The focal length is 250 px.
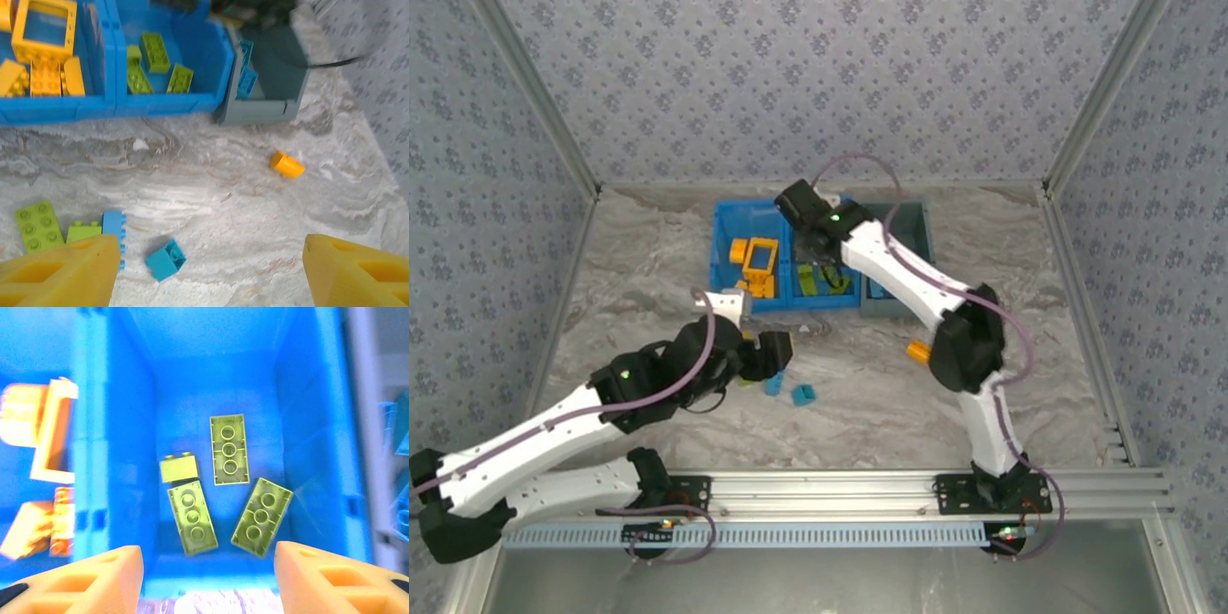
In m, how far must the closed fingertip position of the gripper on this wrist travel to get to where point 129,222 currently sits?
0.239

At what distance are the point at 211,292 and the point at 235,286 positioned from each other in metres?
0.037

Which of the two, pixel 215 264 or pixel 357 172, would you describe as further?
pixel 357 172

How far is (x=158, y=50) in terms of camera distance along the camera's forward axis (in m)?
0.397

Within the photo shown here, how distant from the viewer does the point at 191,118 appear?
0.404m

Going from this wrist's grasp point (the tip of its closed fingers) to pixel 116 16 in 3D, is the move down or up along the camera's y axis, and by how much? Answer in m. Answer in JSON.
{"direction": "up", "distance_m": 0.185}

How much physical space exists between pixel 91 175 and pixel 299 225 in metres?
0.329

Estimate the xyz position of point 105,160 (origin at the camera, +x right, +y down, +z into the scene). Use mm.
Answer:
(-131, 9, 322)

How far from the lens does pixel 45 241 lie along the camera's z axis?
0.811ft

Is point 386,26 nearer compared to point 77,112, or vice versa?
point 77,112

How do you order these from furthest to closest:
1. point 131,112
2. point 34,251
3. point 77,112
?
1. point 131,112
2. point 77,112
3. point 34,251

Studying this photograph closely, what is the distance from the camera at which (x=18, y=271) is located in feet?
0.214

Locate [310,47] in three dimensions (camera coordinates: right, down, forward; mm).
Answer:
(271, -278, 652)

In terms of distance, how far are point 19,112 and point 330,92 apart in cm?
61.6

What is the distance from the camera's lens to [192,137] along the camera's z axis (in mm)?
392

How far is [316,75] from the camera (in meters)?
0.614

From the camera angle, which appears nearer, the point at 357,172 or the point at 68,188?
the point at 68,188

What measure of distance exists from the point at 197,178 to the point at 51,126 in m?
0.202

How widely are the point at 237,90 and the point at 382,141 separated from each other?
1.638ft

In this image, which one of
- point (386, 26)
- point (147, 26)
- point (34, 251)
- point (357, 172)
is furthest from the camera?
point (386, 26)

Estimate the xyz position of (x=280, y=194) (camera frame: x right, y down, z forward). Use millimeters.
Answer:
(124, 68, 424)

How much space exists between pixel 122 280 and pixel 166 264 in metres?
0.053

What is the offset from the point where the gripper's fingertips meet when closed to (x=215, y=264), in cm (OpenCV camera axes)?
(0.9, 11.2, 23.9)

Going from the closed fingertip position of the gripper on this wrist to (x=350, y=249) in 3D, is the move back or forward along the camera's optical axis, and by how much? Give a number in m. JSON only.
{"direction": "back", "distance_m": 0.018}

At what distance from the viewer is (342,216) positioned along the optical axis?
467mm

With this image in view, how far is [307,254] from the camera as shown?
0.294ft

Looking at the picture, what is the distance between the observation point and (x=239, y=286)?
33.4 centimetres
